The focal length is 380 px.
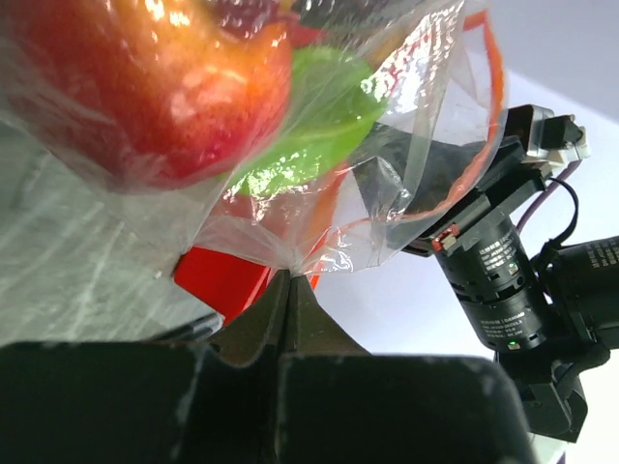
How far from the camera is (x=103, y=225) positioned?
218 mm

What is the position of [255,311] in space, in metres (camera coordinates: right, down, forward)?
(-0.014, 0.020, 0.100)

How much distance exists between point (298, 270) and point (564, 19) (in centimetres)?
75.5

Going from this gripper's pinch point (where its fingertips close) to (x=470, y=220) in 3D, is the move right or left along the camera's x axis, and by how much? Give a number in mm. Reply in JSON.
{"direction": "right", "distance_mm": 104}

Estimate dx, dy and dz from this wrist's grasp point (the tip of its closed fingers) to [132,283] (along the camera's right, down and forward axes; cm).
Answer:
(-12.9, 2.0, 13.9)

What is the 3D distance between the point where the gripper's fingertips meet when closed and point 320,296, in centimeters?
66.1

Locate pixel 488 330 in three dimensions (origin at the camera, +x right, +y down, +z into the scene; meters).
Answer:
(0.132, 0.070, 0.275)

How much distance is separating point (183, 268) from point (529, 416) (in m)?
0.305

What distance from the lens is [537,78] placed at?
30.35 inches

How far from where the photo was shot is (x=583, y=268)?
0.785ft

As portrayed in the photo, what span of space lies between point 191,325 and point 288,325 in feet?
1.443

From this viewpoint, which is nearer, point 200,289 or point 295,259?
point 295,259

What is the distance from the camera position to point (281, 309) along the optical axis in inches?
3.99

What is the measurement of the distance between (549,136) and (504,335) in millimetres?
148

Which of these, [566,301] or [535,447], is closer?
[566,301]

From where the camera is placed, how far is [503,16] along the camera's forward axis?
685 mm

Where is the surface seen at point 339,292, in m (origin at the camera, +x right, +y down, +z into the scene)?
(0.067, 0.122, 0.796)

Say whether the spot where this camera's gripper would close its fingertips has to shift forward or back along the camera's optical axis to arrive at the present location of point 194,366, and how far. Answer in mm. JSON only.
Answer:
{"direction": "back", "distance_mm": 114}

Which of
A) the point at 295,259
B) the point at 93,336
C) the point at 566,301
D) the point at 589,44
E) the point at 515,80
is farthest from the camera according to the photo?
the point at 515,80

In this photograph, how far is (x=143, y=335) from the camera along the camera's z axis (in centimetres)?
36.3

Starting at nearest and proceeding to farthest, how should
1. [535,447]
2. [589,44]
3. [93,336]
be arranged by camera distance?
[93,336] → [535,447] → [589,44]

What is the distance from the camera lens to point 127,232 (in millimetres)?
245

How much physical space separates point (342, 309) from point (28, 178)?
690mm

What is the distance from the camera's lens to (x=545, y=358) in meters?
0.267

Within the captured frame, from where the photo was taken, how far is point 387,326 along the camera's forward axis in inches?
30.85

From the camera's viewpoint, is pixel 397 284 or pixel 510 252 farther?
pixel 397 284

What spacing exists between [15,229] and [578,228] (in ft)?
2.975
